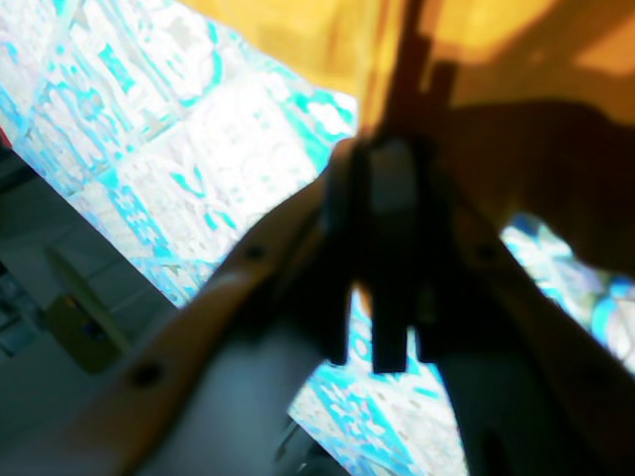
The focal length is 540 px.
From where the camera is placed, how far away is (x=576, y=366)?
62 millimetres

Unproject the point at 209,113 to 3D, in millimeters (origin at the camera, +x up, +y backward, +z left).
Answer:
(61, -264, 51)

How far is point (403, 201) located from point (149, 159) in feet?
1.041

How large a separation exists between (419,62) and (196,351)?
83mm

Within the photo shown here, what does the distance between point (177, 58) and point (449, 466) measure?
10.31 inches

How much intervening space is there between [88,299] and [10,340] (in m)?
0.859

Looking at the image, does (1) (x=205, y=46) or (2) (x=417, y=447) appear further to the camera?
(2) (x=417, y=447)

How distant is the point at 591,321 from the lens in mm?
155

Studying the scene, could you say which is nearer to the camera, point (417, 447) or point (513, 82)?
point (513, 82)

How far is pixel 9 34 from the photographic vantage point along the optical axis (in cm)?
43.7

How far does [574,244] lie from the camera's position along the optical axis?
0.134 meters

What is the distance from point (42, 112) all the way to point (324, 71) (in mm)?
422

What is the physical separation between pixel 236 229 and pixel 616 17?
0.261m

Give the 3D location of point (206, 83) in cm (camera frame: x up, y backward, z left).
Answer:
(7.2, -24.9, 5.0)

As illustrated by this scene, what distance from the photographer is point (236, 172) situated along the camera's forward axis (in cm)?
28.1

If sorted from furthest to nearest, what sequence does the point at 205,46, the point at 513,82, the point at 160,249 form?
the point at 160,249 → the point at 205,46 → the point at 513,82

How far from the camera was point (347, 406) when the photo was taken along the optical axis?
1.224 ft

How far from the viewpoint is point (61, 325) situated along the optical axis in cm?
211.4

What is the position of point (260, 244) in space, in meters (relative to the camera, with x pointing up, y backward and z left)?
(-0.001, -0.089, 0.009)

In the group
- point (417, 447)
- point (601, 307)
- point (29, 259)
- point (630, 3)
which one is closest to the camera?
point (630, 3)

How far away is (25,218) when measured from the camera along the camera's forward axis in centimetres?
258.0

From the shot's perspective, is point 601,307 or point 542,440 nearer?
point 542,440

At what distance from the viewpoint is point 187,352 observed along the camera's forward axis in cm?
7.0
